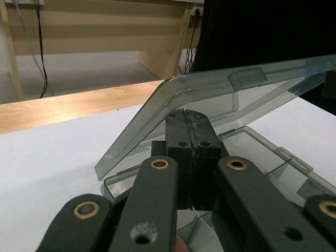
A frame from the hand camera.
Q: Range to point (157,61)? Tell me briefly.
A: Somewhere near 2.08 m.
Q: Give the depth of point (318,168) relative to the camera. Answer in a sentence.
A: Its depth is about 0.32 m.
Q: Depth of point (206,66) from the viewer? Tell me briefly.
A: Somewhere near 1.53 m.
Q: What is the distance between the camera and point (99,13)? Answer in a sentence.
A: Its depth is about 1.38 m.
Q: Camera distance of point (273,124)? Tell me briefly.
A: About 0.40 m.
Q: Who's closer to the camera, point (188,131) or point (119,43)? Answer in a sentence.
A: The nearer one is point (188,131).
